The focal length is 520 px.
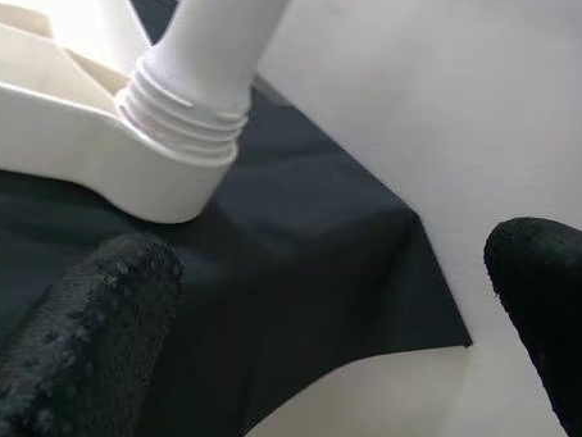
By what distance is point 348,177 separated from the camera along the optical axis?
16.63 inches

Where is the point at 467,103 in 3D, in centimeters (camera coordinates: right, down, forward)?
(13.9, -9.1, 40.6)

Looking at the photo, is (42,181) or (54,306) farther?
(42,181)

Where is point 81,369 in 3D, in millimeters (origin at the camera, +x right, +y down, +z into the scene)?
(-25, 18, 64)

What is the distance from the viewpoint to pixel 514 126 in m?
0.387

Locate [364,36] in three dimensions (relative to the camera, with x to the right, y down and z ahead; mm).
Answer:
(65, -160, 453)

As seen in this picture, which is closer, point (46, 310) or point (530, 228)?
point (46, 310)

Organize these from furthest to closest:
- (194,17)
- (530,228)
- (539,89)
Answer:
(539,89) → (194,17) → (530,228)

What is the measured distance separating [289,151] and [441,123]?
0.417ft

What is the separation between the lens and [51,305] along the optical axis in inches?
2.76

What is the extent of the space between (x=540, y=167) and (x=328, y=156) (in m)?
0.163

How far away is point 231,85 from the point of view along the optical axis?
24.8 centimetres

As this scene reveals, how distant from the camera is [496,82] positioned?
392mm

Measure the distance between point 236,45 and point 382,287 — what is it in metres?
0.253

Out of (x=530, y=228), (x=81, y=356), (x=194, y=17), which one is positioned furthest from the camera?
(x=194, y=17)

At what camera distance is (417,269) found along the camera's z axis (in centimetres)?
43.2

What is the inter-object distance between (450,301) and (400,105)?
168 millimetres

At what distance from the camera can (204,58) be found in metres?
0.240

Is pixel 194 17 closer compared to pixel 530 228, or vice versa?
pixel 530 228

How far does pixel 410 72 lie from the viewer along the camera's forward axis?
0.432 metres

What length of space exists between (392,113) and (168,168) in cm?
25.3

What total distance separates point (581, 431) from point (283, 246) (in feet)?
0.827

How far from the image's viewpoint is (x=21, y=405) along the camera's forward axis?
0.057 metres
